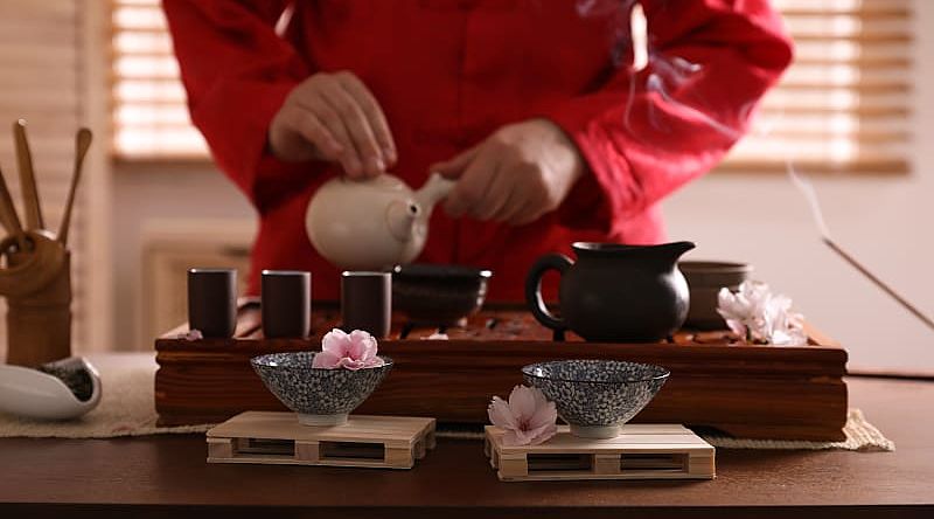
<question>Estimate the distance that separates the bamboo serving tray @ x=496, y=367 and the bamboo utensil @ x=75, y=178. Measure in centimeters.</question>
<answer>37.3 cm</answer>
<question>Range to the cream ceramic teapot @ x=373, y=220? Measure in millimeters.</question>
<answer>1465 mm</answer>
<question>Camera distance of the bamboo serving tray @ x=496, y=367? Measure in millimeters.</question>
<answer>1247 mm</answer>
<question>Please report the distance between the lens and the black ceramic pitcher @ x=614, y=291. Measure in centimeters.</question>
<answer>124.3 cm</answer>
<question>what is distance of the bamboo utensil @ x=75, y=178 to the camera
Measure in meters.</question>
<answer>1.387 m</answer>
